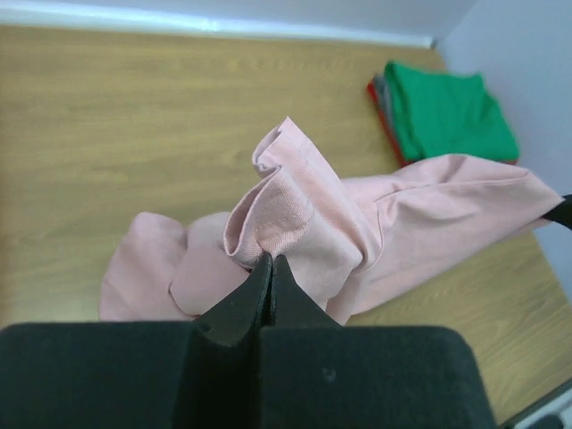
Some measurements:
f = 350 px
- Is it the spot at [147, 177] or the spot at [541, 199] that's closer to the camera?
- the spot at [541, 199]
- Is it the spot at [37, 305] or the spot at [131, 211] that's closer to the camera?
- the spot at [37, 305]
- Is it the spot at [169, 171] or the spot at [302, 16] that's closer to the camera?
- the spot at [169, 171]
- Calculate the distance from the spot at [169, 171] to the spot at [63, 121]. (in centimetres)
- ~14.2 cm
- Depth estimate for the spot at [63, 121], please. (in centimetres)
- ~43.8 cm
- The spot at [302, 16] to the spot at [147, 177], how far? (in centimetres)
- ~42.8 cm
